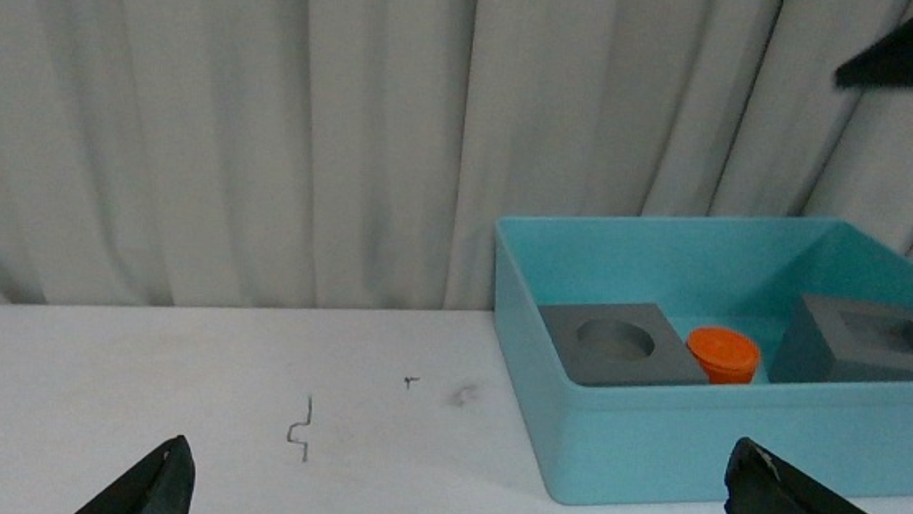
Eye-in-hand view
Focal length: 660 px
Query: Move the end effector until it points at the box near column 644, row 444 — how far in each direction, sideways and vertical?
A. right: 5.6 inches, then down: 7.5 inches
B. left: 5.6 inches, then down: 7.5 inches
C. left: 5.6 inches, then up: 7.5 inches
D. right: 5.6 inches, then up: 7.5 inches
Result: A
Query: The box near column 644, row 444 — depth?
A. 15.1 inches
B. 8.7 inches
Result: A
